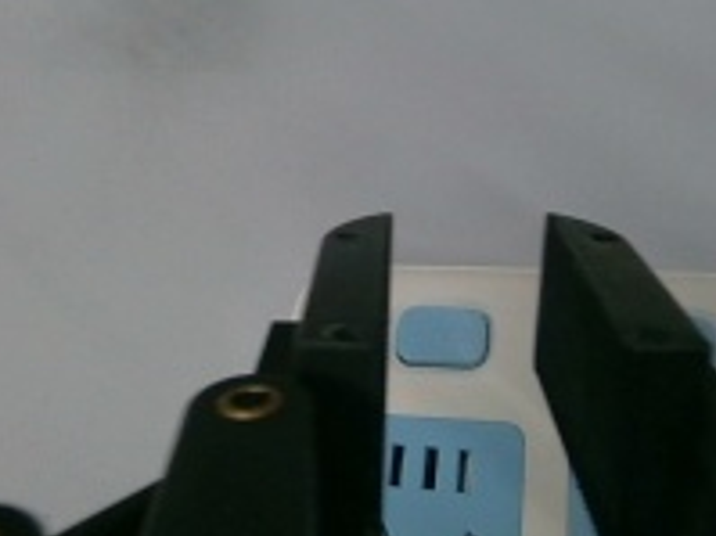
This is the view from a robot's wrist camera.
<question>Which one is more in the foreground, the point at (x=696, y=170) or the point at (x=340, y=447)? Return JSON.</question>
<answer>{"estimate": "point at (x=340, y=447)"}</answer>
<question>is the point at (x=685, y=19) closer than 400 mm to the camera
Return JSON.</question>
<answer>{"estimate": true}</answer>
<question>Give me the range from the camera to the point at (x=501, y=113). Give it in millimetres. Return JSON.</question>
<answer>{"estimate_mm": 199}</answer>
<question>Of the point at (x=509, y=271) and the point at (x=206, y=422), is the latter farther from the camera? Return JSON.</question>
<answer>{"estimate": false}</answer>
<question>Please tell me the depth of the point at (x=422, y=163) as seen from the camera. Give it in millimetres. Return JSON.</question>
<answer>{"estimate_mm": 200}</answer>
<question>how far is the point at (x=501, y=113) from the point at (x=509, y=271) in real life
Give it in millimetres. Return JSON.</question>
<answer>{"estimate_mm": 59}</answer>
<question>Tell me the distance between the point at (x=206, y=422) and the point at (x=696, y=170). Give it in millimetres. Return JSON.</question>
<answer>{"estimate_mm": 148}</answer>
